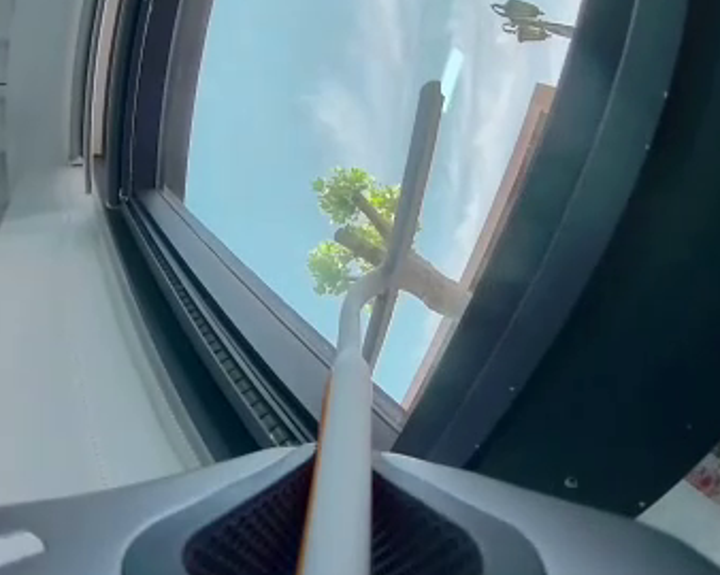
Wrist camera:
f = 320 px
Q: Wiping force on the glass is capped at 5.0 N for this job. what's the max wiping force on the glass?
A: 5.0 N
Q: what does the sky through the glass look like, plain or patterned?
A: It's blue with wispy white cloud streaks.
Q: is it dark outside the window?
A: No, it's daylight out there.
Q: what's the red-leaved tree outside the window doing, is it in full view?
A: leaves are green, not red
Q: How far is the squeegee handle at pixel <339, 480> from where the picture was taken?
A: 8.5 cm.
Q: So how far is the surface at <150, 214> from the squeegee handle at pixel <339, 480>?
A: 60.7 cm.
